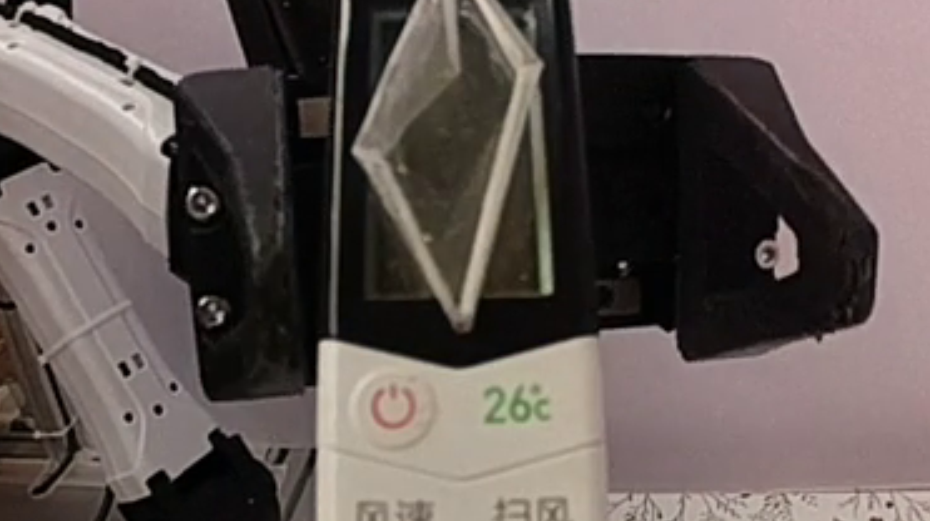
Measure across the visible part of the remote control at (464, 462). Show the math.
Physical span ≈ 2.8 cm
Edges: (319, 462), (602, 462)
Apparent span = 602 - 319 = 283 px
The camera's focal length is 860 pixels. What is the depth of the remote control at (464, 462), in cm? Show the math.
Distance = focal length × physical span / apparent span = 860 × 2.8 / 283 = 8.5 cm
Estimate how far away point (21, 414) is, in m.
0.802
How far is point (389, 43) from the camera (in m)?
0.093
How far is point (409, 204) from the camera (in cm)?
8.8
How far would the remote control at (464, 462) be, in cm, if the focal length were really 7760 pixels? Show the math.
Distance = focal length × physical span / apparent span = 7760 × 2.8 / 283 = 76.8 cm
